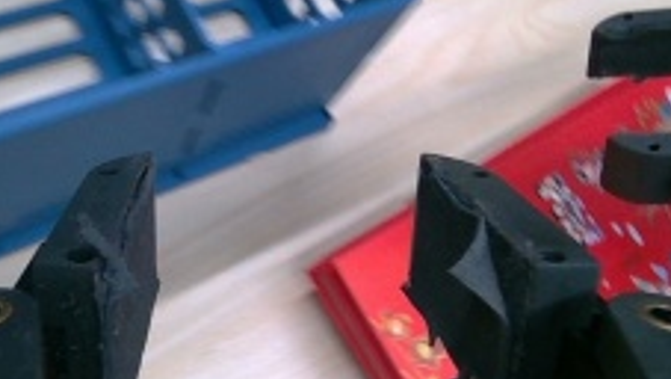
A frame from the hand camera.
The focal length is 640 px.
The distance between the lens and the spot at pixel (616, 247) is 32 cm.
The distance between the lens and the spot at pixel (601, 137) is 34 cm.
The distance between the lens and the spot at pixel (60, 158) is 20 cm.
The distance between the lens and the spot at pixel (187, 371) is 25 cm.
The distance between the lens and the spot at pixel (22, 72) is 26 cm.
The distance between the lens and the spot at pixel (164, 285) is 26 cm.
